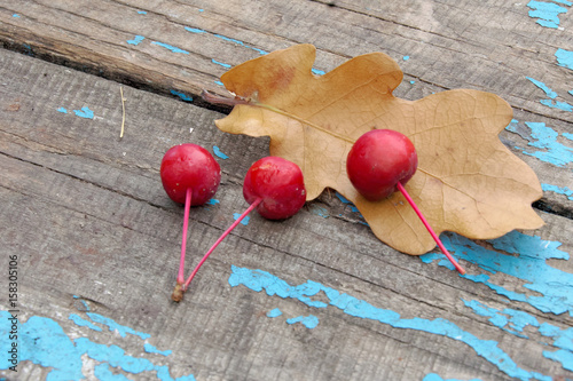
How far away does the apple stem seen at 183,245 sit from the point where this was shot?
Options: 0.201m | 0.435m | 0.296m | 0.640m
0.201m
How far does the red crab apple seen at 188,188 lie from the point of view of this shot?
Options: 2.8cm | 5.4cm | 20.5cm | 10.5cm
20.5cm
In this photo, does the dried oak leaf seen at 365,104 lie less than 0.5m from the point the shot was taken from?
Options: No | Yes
Yes
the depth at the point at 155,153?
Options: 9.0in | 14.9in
9.0in
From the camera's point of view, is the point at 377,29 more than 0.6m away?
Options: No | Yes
No
